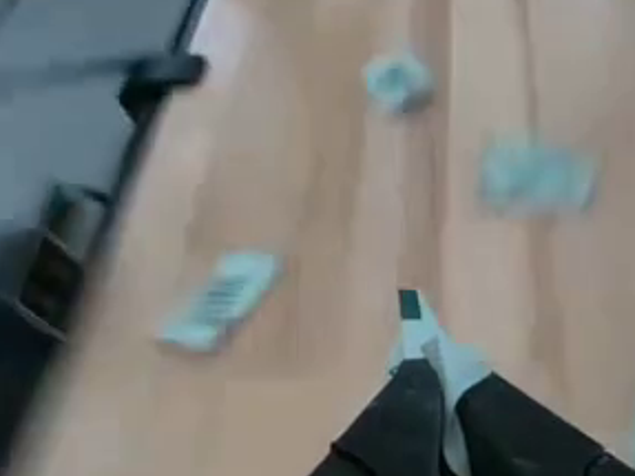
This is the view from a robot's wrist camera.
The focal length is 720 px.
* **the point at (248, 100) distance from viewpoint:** 440 mm
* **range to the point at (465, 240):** 323 mm
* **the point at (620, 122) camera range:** 339 mm
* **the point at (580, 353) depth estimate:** 271 mm
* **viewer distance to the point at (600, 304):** 281 mm
